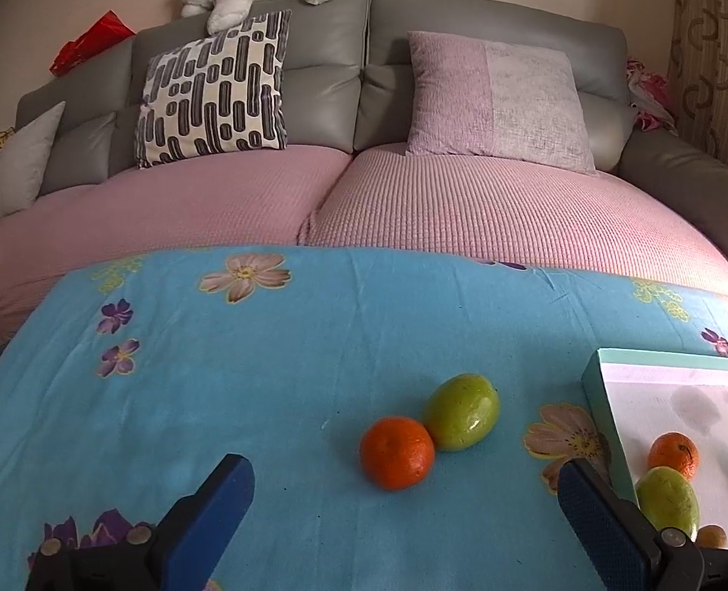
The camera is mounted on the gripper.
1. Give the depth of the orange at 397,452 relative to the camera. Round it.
17 centimeters
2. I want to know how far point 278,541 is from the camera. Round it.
15 centimeters
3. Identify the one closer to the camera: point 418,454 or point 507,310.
Point 418,454
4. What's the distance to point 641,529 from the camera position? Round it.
5 centimeters
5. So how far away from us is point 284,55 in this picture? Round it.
76 centimeters
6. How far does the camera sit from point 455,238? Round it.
42 centimeters
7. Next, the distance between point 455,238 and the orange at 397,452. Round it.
31 centimeters
